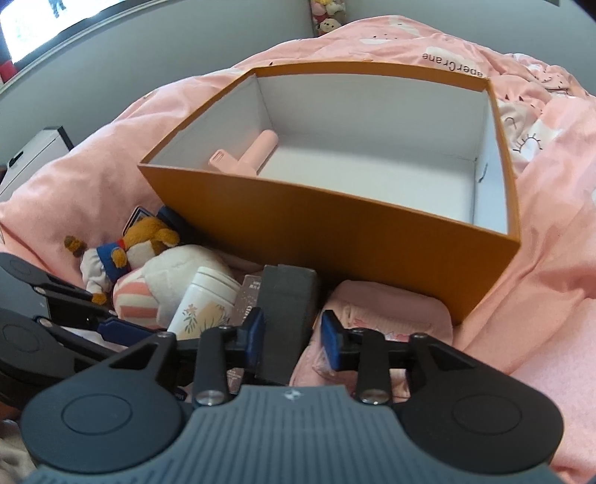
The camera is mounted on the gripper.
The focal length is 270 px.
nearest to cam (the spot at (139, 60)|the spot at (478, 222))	spot at (478, 222)
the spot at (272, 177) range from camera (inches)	13.6
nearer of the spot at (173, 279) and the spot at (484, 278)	spot at (484, 278)
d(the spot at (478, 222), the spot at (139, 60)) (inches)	61.7
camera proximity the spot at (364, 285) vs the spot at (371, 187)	spot at (364, 285)
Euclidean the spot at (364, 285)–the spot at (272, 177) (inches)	8.3
